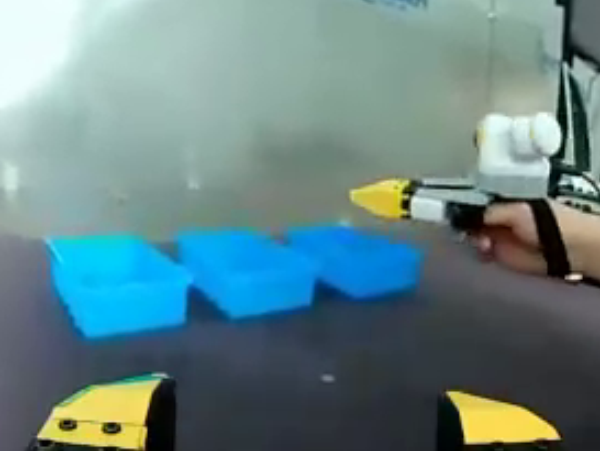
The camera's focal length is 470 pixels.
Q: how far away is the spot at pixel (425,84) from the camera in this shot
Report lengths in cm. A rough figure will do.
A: 101 centimeters
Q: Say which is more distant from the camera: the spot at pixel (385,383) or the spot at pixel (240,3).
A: the spot at pixel (240,3)
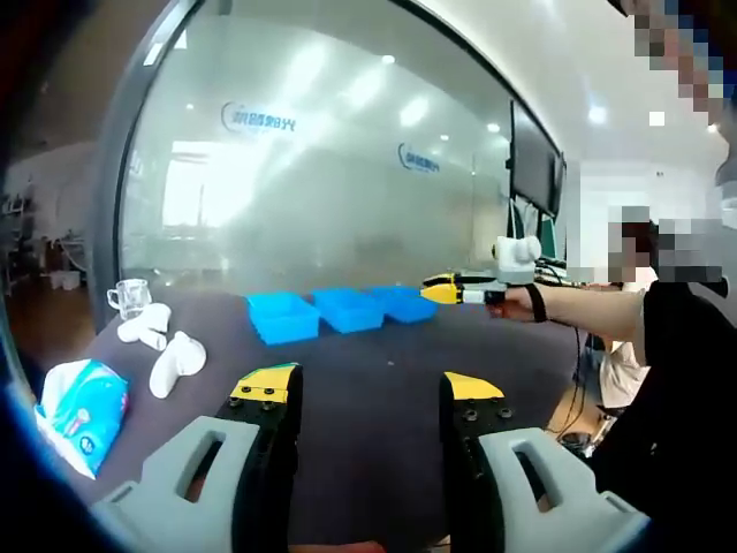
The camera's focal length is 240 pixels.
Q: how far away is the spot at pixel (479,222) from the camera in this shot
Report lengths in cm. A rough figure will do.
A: 125 centimeters
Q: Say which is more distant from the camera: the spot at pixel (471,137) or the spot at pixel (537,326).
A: the spot at pixel (471,137)
